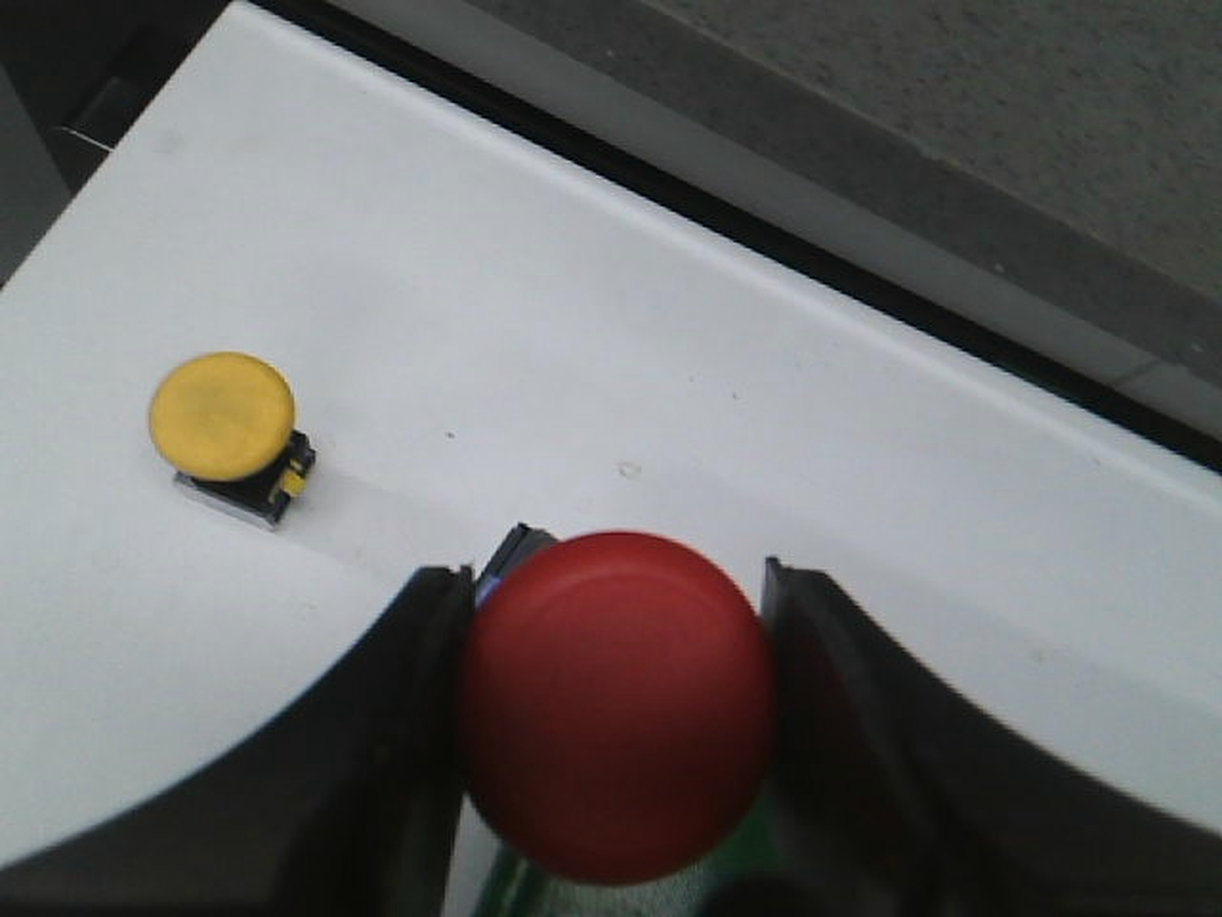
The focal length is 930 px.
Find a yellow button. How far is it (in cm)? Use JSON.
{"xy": [222, 411], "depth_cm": 26.0}
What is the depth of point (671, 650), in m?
0.106
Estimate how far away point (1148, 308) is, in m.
0.344
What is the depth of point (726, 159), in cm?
37.2
